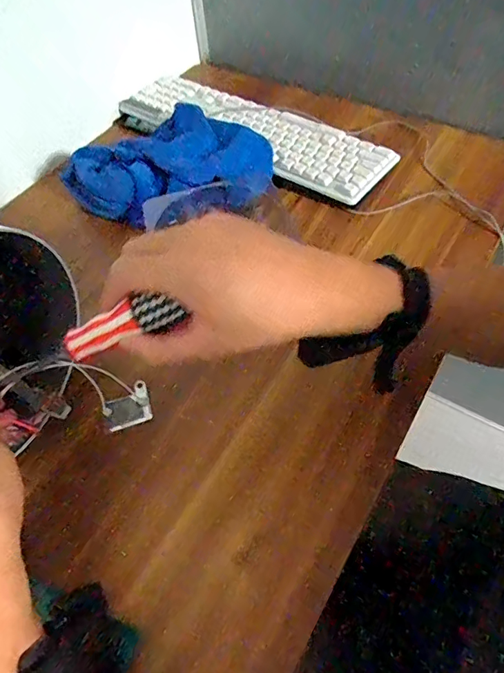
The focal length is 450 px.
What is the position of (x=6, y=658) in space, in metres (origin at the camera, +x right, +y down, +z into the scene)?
(-0.133, 0.175, 0.247)

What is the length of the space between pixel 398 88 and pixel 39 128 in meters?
0.84

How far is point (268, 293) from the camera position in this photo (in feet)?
0.90

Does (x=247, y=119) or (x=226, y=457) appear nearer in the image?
(x=226, y=457)

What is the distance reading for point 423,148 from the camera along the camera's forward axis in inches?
26.78

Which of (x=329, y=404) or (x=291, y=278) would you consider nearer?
(x=291, y=278)

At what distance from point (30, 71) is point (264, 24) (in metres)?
0.56

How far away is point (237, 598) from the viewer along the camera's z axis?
1.190 ft

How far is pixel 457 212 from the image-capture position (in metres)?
0.57

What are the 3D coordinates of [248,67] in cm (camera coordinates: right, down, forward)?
(-0.6, -47.8, 80.6)

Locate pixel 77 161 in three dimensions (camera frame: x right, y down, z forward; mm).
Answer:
(-223, -223, 579)

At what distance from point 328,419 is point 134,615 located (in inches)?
8.75

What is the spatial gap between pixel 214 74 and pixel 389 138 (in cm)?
38.3

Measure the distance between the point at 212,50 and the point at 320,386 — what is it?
2.384 feet

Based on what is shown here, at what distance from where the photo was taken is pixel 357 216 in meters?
0.57

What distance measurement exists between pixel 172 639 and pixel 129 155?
0.54 meters

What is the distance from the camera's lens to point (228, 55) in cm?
82.7

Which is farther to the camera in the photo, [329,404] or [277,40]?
[277,40]

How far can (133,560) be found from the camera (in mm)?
365

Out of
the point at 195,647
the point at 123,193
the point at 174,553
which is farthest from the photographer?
the point at 123,193

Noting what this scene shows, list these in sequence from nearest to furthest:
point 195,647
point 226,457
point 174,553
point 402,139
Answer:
point 195,647, point 174,553, point 226,457, point 402,139

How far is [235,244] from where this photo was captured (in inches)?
10.87

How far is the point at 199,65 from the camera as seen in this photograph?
0.88 metres
